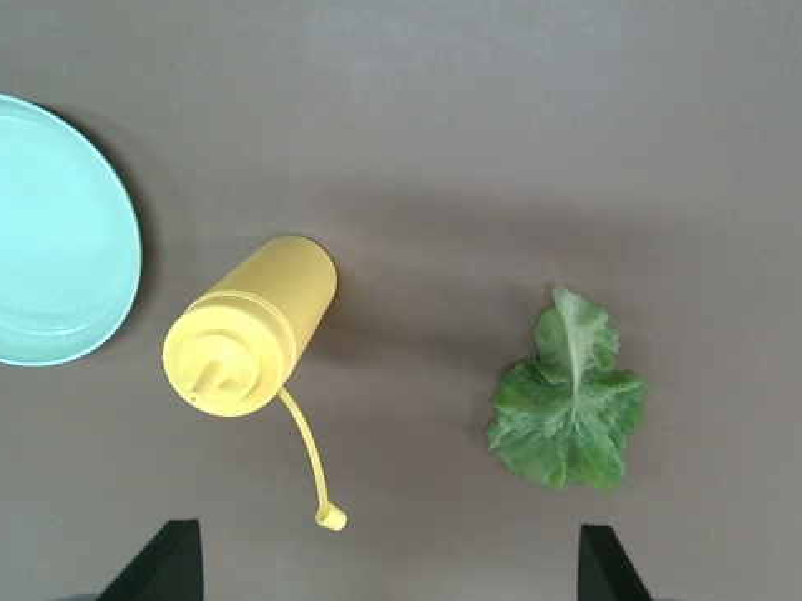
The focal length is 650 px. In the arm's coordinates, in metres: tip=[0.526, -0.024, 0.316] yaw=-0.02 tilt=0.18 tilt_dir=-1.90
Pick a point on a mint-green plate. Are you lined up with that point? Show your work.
Mint-green plate: pixel (20, 218)
Going straight down, the gripper lands at: (444, 262)
Error right in the image ~ -0.313 m
Error up in the image ~ 0.035 m
Image right, in the arm's axes = (cos(yaw), sin(yaw)) = (cos(-0.02), sin(-0.02)) = (1.000, -0.020)
Image up, in the arm's axes = (-sin(yaw), cos(yaw)) = (0.020, 1.000)
Move = error right * image right + error up * image up = -0.313 * (1.000, -0.020) + 0.035 * (0.020, 1.000) = (-0.312, 0.041) m
Goal = tip + move = (0.526, -0.024) + (-0.312, 0.041) = (0.214, 0.017) m
Distance to move = sqrt((-0.312)**2 + 0.041**2) = 0.315 m
Lined up (within 0.02 m)? 0.315 >= 0.02, so no
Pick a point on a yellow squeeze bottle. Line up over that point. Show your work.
Yellow squeeze bottle: pixel (233, 347)
Going straight down, the gripper lands at: (444, 262)
Error right in the image ~ -0.095 m
Error up in the image ~ -0.003 m
Image right, in the arm's axes = (cos(yaw), sin(yaw)) = (cos(-0.02), sin(-0.02)) = (1.000, -0.020)
Image up, in the arm's axes = (-sin(yaw), cos(yaw)) = (0.020, 1.000)
Move = error right * image right + error up * image up = -0.095 * (1.000, -0.020) + (-0.003) * (0.020, 1.000) = (-0.095, -0.001) m
Goal = tip + move = (0.526, -0.024) + (-0.095, -0.001) = (0.431, -0.025) m
Distance to move = sqrt((-0.095)**2 + (-0.001)**2) = 0.095 m
Lined up before moving (within 0.02 m)? 0.095 >= 0.02, so no
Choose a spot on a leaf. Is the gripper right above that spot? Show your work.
Leaf: pixel (565, 409)
Going straight down, the gripper lands at: (444, 262)
Error right in the image ~ 0.091 m
Error up in the image ~ -0.109 m
Image right, in the arm's axes = (cos(yaw), sin(yaw)) = (cos(-0.02), sin(-0.02)) = (1.000, -0.020)
Image up, in the arm's axes = (-sin(yaw), cos(yaw)) = (0.020, 1.000)
Move = error right * image right + error up * image up = 0.091 * (1.000, -0.020) + (-0.109) * (0.020, 1.000) = (0.089, -0.111) m
Goal = tip + move = (0.526, -0.024) + (0.089, -0.111) = (0.615, -0.135) m
Distance to move = sqrt(0.089**2 + (-0.111)**2) = 0.142 m
Lined up (within 0.02 m)? 0.142 >= 0.02, so no
